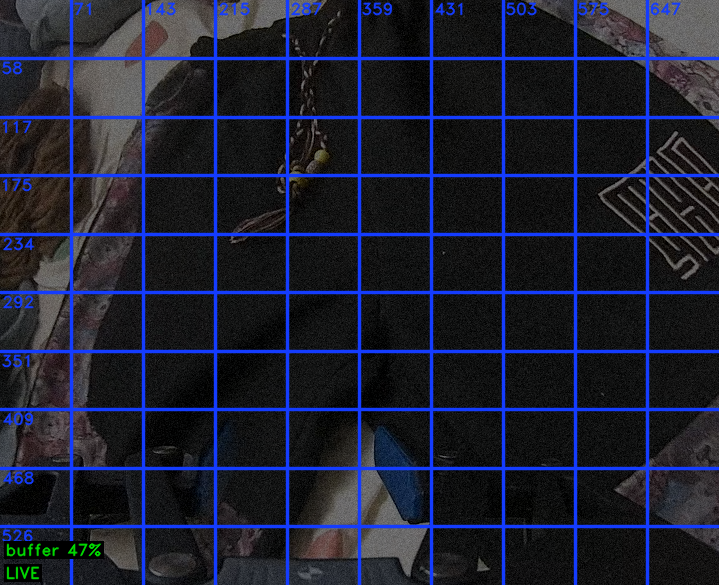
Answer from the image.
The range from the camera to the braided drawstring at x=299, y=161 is 0.35m.
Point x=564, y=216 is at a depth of 0.25m.
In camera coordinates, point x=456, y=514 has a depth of 0.07m.
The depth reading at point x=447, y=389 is 0.24m.
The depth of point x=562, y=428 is 0.21m.
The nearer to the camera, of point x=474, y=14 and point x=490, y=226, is point x=490, y=226.
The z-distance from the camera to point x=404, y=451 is 0.10m.
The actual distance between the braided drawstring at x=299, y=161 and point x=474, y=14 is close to 0.20m.
